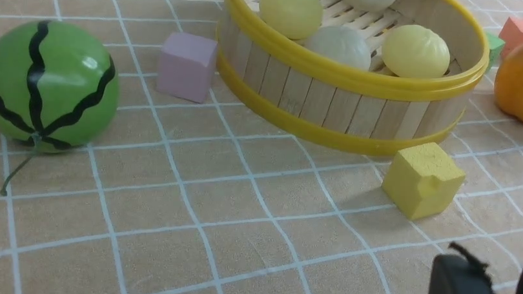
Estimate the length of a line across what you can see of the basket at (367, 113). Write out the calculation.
Physical span ≈ 19.7 cm
Opposite edges: (224, 5), (468, 98)
Span in pixels = √((468 - 224)² + (98 - 5)²) = 261 px
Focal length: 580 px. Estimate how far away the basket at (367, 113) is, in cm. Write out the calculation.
Distance from the camera = focal length · physical span / span in pixels = 580 · 19.7 / 261 = 43.8 cm
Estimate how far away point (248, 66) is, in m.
0.431
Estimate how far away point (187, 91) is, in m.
0.428
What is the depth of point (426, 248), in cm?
37.5
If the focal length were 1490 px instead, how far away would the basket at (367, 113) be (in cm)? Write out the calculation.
Distance from the camera = focal length · physical span / span in pixels = 1490 · 19.7 / 261 = 112.5 cm
